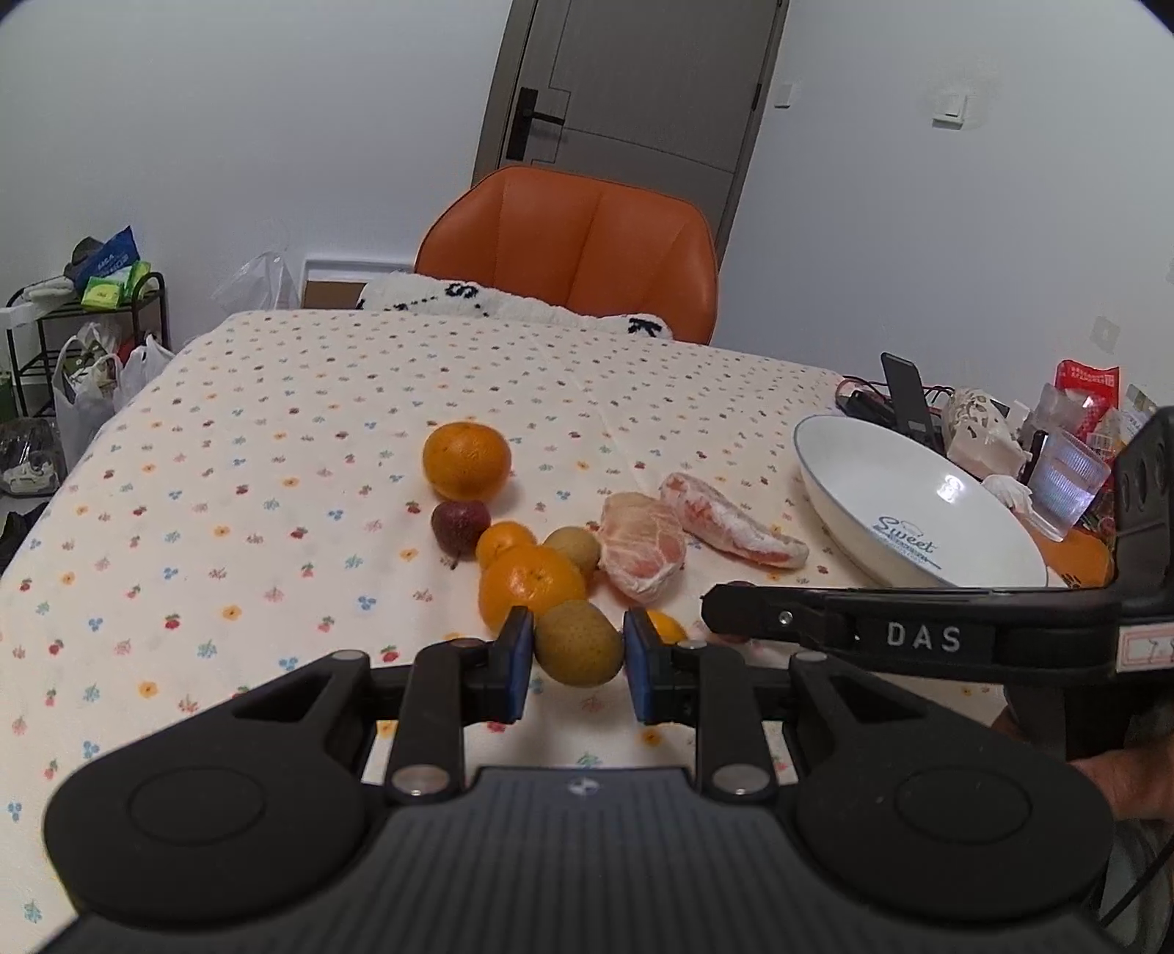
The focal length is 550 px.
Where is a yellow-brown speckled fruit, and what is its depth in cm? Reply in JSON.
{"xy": [577, 643], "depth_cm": 14.2}
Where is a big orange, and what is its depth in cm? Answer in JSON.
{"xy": [536, 577], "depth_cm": 18.8}
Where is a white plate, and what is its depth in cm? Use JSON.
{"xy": [907, 514], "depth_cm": 35.1}
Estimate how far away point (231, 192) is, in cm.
123.9
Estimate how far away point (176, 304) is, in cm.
136.6
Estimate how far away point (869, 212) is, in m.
1.115
